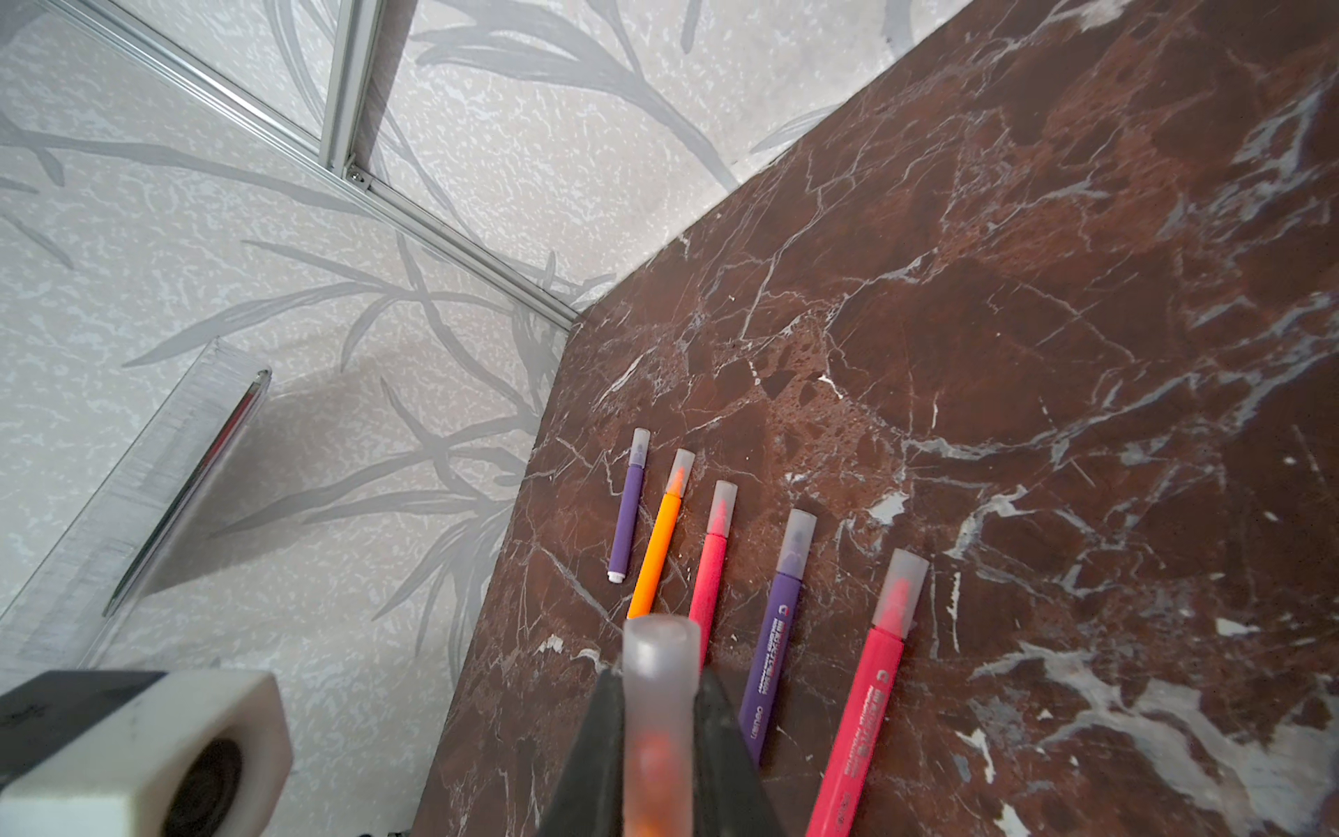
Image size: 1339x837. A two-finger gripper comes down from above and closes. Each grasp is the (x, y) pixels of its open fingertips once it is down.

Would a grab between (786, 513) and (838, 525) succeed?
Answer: No

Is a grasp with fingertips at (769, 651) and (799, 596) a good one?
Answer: No

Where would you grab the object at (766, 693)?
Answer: [[761, 614], [808, 634]]

